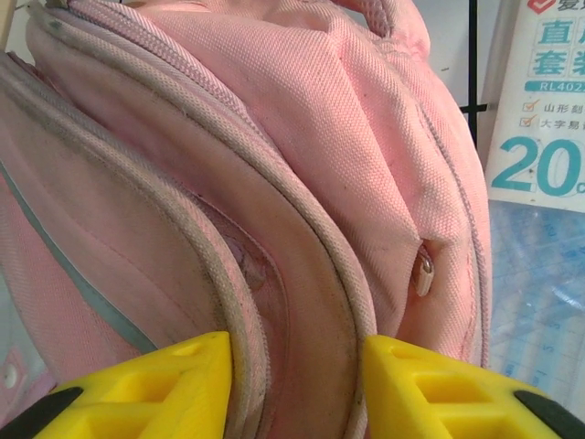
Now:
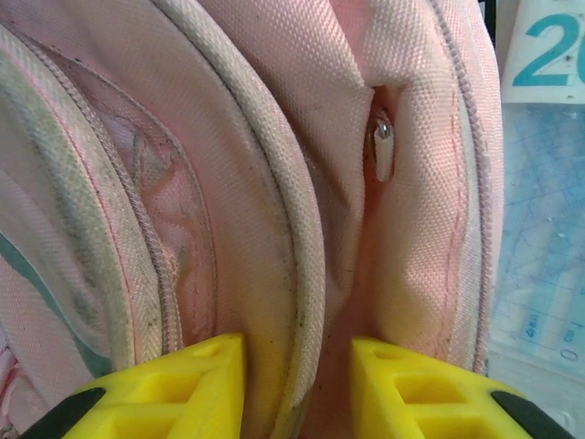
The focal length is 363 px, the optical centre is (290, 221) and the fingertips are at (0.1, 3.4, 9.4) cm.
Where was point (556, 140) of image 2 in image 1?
[523, 231]
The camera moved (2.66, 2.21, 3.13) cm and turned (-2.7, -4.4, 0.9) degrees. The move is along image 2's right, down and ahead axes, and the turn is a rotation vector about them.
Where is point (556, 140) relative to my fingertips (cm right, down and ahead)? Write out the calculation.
Match in image 1: (523, 231)
Lens distortion: small
With the camera's turn undone = (523, 231) rotated by (2.7, 4.4, -0.9) degrees = (565, 210)
Disparity in y = 210 - 140 = 70 px
Pixels from centre = 210 - 221 = -11 px
Depth = (focal length × move down - pixels from centre × move ahead) / disparity = (363 × 2.21 - (-11) × 3.13) / 70 = (802.23 - (-34.43)) / 70 = 836.66 / 70 = 12.0 cm
Right of the camera = (x - centre x) × depth / focal length = (556 - 290) × 12.0 / 363 = 8.8 cm
Down from the camera = (y - centre y) × depth / focal length = (140 - 221) × 12.0 / 363 = -2.7 cm
From the fingertips = (right, down, depth) - fingertips = (8.8, -2.7, 12.0) - (0.1, 3.4, 9.4) = (8.7, -6.1, 2.6) cm
Between the fingers? no
